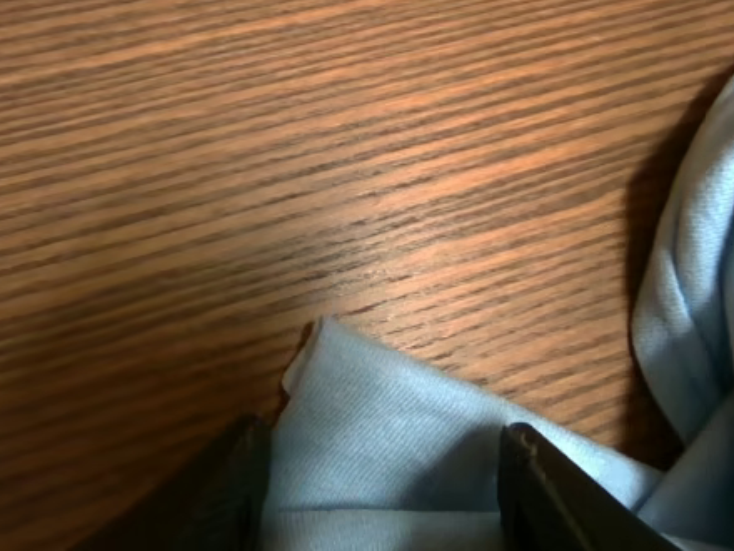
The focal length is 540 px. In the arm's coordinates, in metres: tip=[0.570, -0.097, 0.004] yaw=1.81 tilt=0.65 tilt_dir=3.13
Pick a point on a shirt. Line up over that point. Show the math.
Shirt: pixel (402, 434)
Going straight down, the gripper lands at: (378, 440)
Gap right in the image ≈ 0.004 m
Gap up in the image ≈ 0.001 m
Image right, in the arm's axes = (cos(yaw), sin(yaw)) = (cos(1.81), sin(1.81)) = (-0.237, 0.972)
Image up, in the arm's axes = (-sin(yaw), cos(yaw)) = (-0.972, -0.237)
Move = gap right × image right + gap up × image up = 0.004 × (-0.237, 0.972) + 0.001 × (-0.972, -0.237) = (-0.002, 0.004) m
Goal = tip + move = (0.570, -0.097) + (-0.002, 0.004) = (0.568, -0.093) m
Distance to move = √((-0.002)² + 0.004²) = 0.004 m
Lined up to begin with (within 0.02 m)? 0.004 < 0.02, so yes
